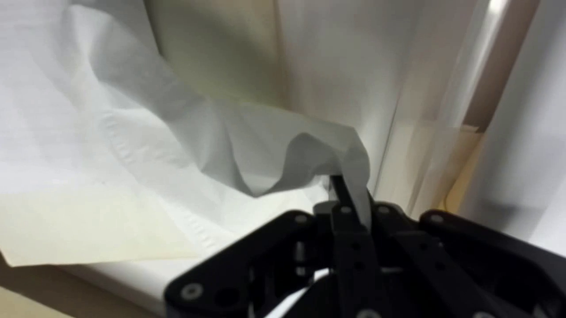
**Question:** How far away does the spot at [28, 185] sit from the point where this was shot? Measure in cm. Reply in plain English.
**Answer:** The spot at [28, 185] is at a depth of 21.3 cm.

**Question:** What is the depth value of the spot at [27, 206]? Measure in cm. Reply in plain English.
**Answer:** The camera is separated from the spot at [27, 206] by 22.2 cm.

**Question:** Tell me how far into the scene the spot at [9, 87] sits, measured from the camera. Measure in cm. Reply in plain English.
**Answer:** The spot at [9, 87] appears at a camera distance of 17.8 cm.

